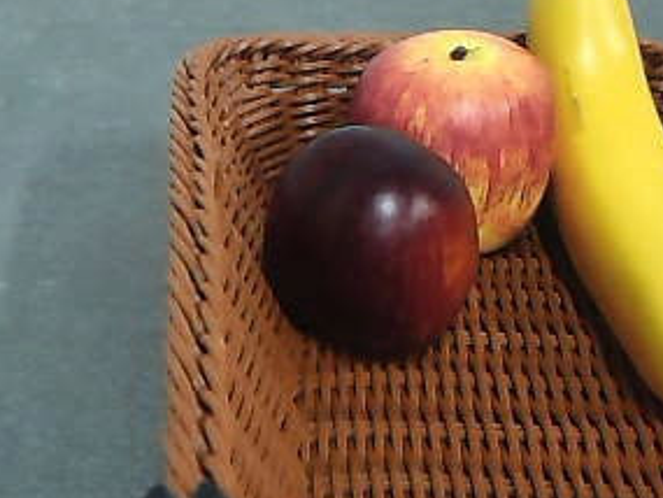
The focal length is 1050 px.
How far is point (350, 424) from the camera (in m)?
0.299
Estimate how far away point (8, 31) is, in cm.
58.3
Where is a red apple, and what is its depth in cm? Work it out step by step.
Location: (459, 87)
Endpoints: (399, 43), (544, 188)
Apparent size = √((544 - 399)² + (188 - 43)²) = 205 px
Actual size ≈ 6.7 cm
Depth = focal length · actual size / apparent size = 1050 · 6.7 / 205 = 34.3 cm
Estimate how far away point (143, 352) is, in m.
0.336
